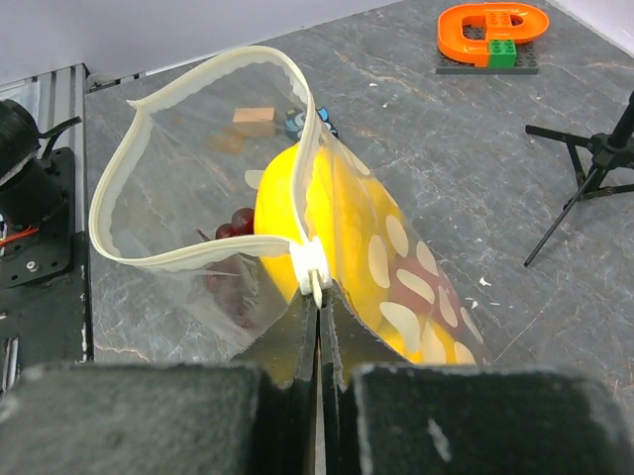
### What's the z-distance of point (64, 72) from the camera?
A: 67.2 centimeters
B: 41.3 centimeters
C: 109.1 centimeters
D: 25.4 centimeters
A

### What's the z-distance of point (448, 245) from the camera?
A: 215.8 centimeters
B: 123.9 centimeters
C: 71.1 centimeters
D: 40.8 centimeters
D

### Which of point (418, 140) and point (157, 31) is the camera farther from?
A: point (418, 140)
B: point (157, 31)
B

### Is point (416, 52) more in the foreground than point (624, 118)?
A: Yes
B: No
B

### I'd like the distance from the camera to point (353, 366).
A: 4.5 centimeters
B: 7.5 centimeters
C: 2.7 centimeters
B

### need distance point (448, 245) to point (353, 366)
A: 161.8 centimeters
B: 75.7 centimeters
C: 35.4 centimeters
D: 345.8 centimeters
C

